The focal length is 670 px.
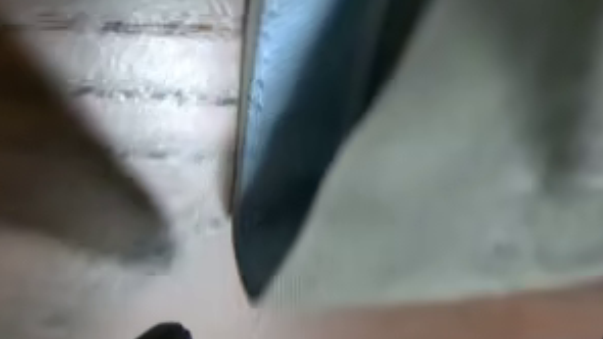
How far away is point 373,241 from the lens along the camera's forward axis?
111 millimetres

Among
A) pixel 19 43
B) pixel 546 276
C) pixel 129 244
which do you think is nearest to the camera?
pixel 19 43

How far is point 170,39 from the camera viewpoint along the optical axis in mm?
81

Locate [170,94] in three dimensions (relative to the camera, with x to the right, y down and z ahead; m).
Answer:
(-0.016, -0.010, 0.087)

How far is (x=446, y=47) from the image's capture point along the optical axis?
9.0 centimetres

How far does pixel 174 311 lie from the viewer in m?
0.12

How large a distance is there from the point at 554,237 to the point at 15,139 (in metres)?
0.09

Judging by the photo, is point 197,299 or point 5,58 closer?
point 5,58

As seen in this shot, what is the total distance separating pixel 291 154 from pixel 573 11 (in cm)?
4.6

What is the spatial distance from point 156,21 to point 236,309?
0.06m

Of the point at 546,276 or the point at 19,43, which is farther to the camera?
the point at 546,276

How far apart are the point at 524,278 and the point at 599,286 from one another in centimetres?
4.7

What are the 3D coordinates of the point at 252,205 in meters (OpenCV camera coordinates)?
(-0.007, 0.005, 0.103)

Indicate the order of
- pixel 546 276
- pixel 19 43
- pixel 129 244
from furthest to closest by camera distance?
pixel 546 276 → pixel 129 244 → pixel 19 43

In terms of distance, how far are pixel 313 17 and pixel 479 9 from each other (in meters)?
0.02

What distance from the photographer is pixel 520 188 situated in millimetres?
111

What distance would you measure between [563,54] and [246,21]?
0.155 feet

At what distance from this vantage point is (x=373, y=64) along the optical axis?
0.294ft

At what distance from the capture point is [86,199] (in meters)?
0.10

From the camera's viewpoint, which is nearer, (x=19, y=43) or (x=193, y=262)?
(x=19, y=43)

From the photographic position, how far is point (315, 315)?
131 mm

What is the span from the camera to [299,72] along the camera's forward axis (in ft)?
0.29

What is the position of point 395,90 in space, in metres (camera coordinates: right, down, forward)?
(0.013, -0.011, 0.093)
